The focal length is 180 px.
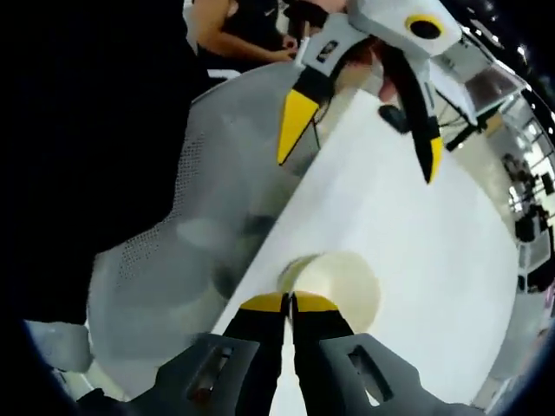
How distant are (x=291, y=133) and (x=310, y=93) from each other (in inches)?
1.18

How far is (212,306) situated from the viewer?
22.4 cm

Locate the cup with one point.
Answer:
(344, 288)

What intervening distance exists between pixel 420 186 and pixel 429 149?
24.1cm

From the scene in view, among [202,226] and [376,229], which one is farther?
[376,229]

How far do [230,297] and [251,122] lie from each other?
0.231m

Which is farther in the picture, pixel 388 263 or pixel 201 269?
pixel 388 263

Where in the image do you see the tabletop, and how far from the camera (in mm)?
(426, 234), 283 mm

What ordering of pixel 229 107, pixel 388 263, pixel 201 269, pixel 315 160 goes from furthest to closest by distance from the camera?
pixel 315 160, pixel 388 263, pixel 201 269, pixel 229 107

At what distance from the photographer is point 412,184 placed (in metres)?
0.316

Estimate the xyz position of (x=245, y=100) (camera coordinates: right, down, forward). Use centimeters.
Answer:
(-4.6, -12.2, 17.5)

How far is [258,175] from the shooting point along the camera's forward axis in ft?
0.793

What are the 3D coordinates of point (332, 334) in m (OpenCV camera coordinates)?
(0.019, 0.052, 0.064)

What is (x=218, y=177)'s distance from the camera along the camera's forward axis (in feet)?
0.639

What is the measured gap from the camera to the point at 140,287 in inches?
5.45

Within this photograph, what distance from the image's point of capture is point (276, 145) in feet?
0.787

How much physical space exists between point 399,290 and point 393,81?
30.0cm

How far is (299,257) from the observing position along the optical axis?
0.251 metres

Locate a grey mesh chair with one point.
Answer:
(182, 234)

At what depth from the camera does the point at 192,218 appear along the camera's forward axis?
18.5 centimetres
